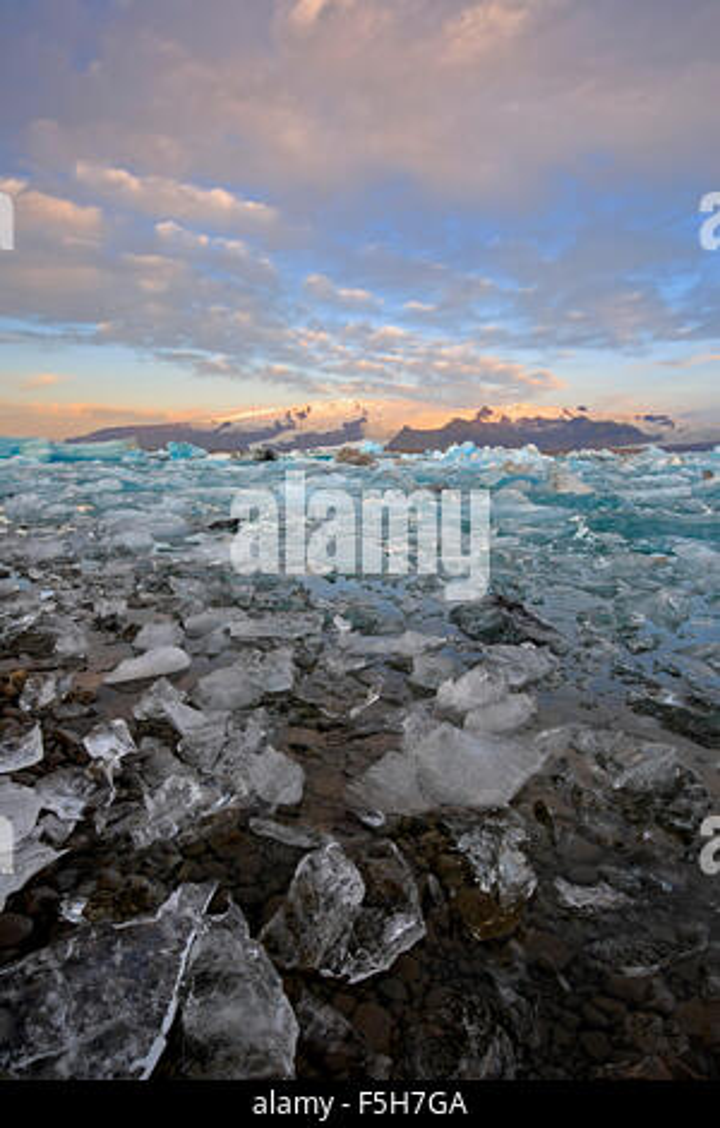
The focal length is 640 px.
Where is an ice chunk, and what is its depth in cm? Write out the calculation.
Position in the image: (450, 771)
Edge pixels: (349, 790), (546, 757)
Size in the image = sqrt((546 - 349)^2 + (790 - 757)^2) = 200 px
Physical size ≈ 45.0 cm
Depth = focal length * physical size / size in the image = 640 * 45.0 / 200 = 144.0 cm
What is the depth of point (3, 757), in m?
1.463
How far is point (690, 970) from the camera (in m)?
1.022
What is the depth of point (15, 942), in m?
1.038
